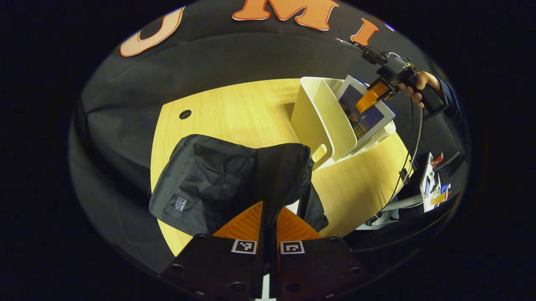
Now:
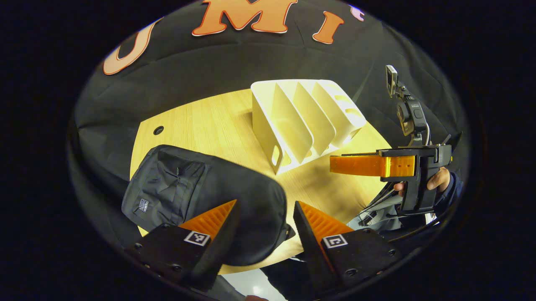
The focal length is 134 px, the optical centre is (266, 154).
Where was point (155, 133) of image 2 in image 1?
[181, 117]
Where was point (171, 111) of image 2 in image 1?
[199, 95]
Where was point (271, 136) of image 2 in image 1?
[320, 135]
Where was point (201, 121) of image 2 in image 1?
[235, 108]
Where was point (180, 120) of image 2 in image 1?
[210, 105]
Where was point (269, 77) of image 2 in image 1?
[306, 70]
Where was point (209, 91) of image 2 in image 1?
[243, 77]
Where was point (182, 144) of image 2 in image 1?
[214, 131]
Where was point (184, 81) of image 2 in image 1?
[217, 65]
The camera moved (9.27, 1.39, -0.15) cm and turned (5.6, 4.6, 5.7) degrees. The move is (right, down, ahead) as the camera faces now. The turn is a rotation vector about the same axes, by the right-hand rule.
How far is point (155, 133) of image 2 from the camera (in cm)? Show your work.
Match in image 1: (181, 117)
Lens distortion: too large to triangulate
Depth ≈ 45.8 cm
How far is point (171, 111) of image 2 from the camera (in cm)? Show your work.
Match in image 1: (199, 95)
Lens distortion: too large to triangulate
Depth ≈ 53.8 cm
